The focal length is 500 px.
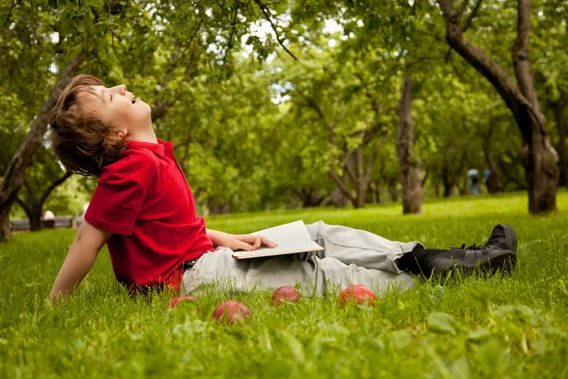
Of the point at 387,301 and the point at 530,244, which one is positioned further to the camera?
the point at 530,244

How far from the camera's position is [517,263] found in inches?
149

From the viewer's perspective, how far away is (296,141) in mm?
29361

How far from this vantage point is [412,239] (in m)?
6.53

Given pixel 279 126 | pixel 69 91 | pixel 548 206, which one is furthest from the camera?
pixel 279 126

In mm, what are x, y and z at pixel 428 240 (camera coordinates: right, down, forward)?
(1785, 627, 6203)

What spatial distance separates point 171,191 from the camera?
132 inches

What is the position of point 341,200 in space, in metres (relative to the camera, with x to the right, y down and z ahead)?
(3.44, 0.67, 30.05)

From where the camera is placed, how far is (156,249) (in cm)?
325

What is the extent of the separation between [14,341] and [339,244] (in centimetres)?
216

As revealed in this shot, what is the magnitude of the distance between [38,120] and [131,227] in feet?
25.8

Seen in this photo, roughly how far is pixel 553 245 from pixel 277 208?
157 feet

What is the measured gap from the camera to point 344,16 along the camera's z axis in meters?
7.64

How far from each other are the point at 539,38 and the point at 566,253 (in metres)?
10.6

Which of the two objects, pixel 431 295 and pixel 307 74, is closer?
pixel 431 295

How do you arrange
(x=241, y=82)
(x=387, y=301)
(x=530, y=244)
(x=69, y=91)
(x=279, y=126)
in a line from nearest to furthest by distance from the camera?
(x=387, y=301) → (x=69, y=91) → (x=530, y=244) → (x=241, y=82) → (x=279, y=126)

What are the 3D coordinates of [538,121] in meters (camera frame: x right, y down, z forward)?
(4.65, -1.25, 9.18)

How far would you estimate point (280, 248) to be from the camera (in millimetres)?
3287

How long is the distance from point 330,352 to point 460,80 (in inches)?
490

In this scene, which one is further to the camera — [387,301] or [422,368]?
[387,301]

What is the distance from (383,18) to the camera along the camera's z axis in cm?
644

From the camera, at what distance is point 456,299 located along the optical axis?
2.64 metres

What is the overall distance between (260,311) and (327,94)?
795 inches
